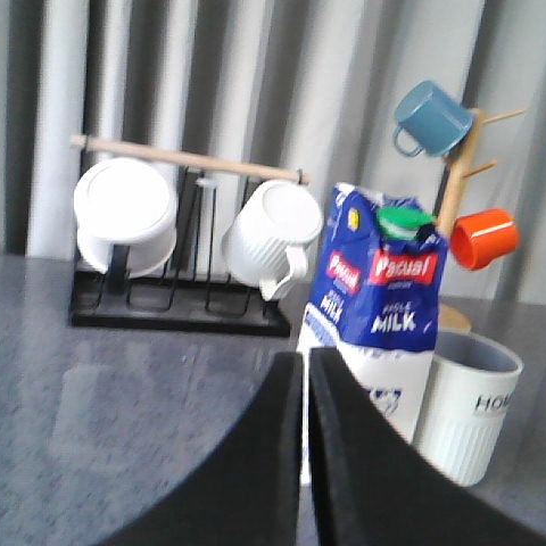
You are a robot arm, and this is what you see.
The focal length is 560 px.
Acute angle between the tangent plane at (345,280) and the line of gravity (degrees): 4
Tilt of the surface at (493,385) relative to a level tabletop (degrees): 90
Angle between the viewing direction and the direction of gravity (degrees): 73
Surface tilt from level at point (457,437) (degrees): 87
